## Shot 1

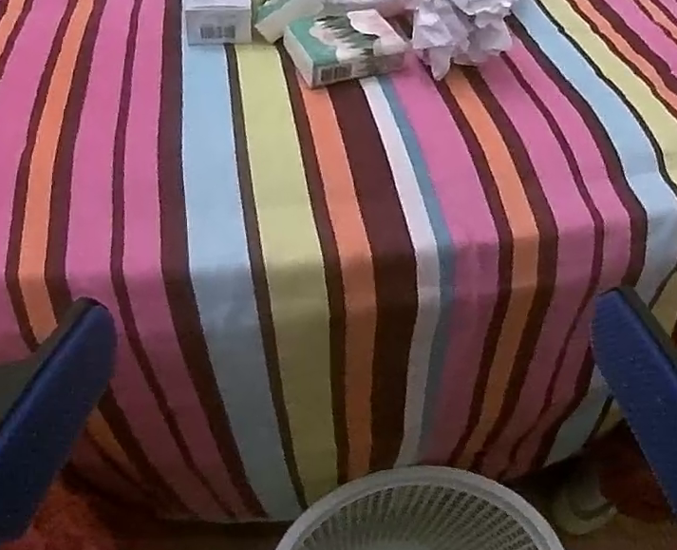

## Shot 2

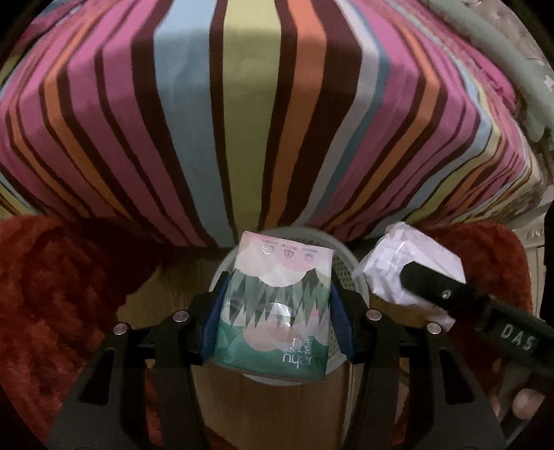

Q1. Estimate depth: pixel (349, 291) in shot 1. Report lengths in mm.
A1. The depth is 310 mm.

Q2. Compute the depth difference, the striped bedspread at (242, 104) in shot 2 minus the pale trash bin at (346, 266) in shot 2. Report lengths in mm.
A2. I'd say -223 mm.

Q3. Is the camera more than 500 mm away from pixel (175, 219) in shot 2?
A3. No

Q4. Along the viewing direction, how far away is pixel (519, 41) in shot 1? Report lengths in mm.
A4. It's 416 mm away.

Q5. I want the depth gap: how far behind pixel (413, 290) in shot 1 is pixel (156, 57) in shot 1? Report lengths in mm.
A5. Close to 58 mm.

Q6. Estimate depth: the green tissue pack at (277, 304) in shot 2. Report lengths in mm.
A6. Roughly 89 mm.

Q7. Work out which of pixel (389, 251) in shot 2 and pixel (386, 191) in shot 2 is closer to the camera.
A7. pixel (389, 251) in shot 2

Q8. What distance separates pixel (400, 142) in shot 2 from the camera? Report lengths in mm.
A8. Approximately 145 mm.

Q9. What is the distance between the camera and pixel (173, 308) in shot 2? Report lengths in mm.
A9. Somewhere near 462 mm.

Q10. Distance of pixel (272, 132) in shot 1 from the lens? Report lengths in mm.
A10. 338 mm from the camera.

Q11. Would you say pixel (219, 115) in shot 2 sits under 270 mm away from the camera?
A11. Yes

